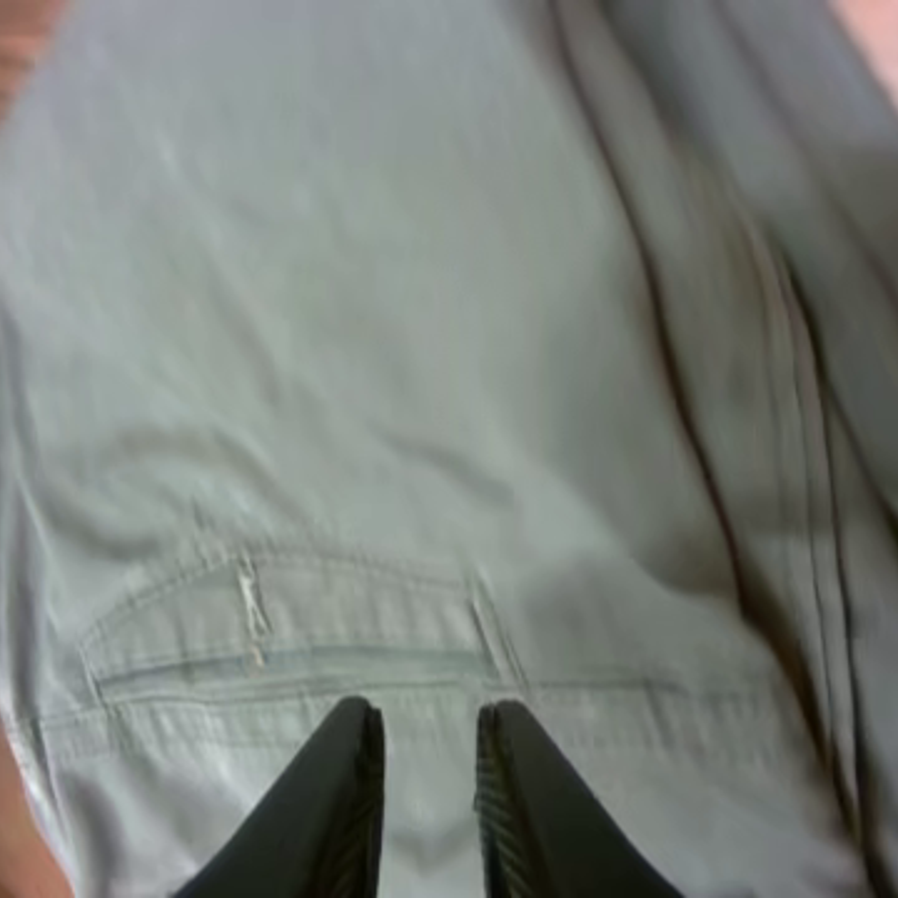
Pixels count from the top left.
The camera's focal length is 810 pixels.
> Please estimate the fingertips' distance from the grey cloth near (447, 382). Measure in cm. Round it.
9 centimetres from the fingertips.
